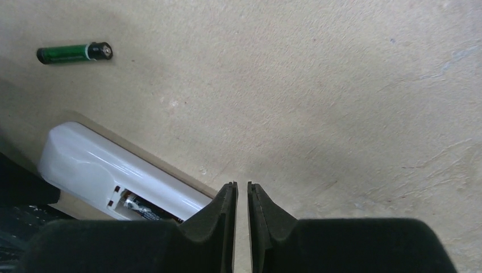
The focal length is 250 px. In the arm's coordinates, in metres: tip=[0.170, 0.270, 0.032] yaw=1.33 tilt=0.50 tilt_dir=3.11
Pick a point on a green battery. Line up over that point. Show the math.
Green battery: pixel (94, 51)
Going straight down, the gripper lands at: (246, 168)
Offset right in the image: about -0.087 m
Offset up in the image: about 0.076 m
Image right, in the arm's axes = (cos(yaw), sin(yaw)) = (cos(1.33), sin(1.33)) = (0.238, 0.971)
Image up, in the arm's axes = (-sin(yaw), cos(yaw)) = (-0.971, 0.238)
Move = offset right * image right + offset up * image up = -0.087 * (0.238, 0.971) + 0.076 * (-0.971, 0.238) = (-0.095, -0.066) m
Goal = tip + move = (0.170, 0.270) + (-0.095, -0.066) = (0.075, 0.204) m
Distance to move = sqrt((-0.095)^2 + (-0.066)^2) = 0.116 m
Already lined up (within 0.02 m)? 0.116 >= 0.02, so no
